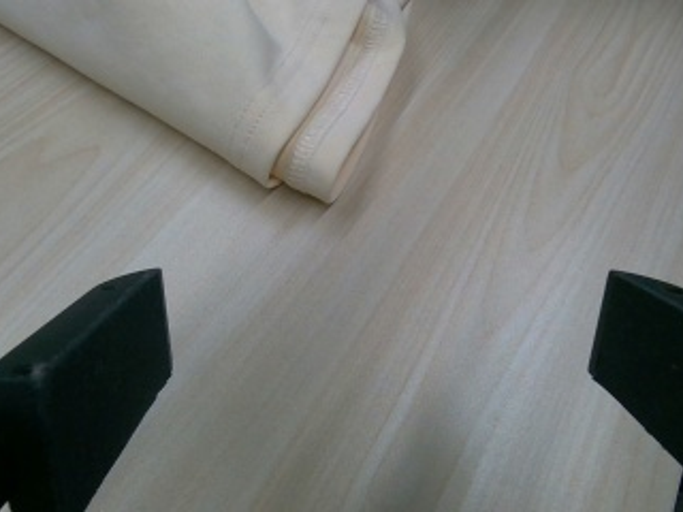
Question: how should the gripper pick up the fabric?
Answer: pinch the folded, stitched edge gently and lift slowly so it doesn't unfold.

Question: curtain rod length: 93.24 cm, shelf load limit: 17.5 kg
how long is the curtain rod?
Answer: the curtain rod is 93.24 cm long.

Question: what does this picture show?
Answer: a folded cream-coloured piece of fabric lies on a pale wood-grain surface, with two dark gripper fingers at the sides.

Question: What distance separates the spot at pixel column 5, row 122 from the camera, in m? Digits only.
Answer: 0.191

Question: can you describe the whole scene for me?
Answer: the view looks down on a light surface with a wood-grain pattern. a cream fabric item with stitched hems is folded at the top left, running out of the frame. two black gripper fingers reach in from the lower left and the right edge, with nothing between them.

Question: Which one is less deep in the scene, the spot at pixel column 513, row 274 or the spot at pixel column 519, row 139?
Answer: spot at pixel column 513, row 274

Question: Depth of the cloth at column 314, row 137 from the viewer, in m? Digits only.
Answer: 0.166

